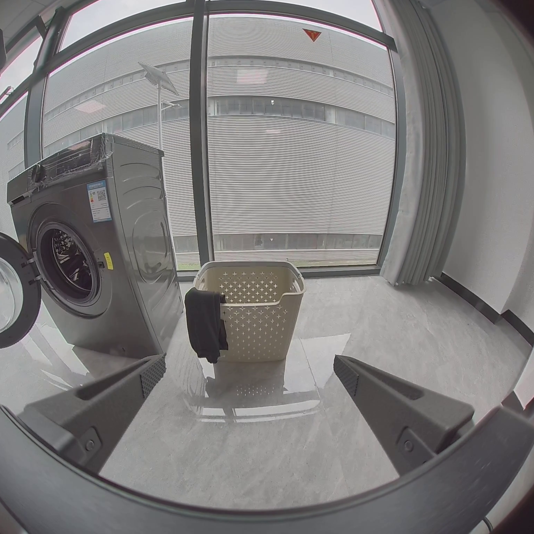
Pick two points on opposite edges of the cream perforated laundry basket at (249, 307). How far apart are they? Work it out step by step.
Physical span ≈ 41.2 cm
Opposite edges: (249, 261), (249, 361)
Span in the image = 361 - 261 = 100 px
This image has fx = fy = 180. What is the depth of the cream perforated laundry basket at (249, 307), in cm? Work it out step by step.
Distance = focal length * physical span / span in the image = 180 * 41.2 / 100 = 74.2 cm
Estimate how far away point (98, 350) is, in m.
0.649
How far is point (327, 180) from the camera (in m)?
1.118
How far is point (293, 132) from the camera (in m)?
0.977
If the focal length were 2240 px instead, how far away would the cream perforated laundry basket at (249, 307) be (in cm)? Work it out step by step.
Distance = focal length * physical span / span in the image = 2240 * 41.2 / 100 = 922.9 cm
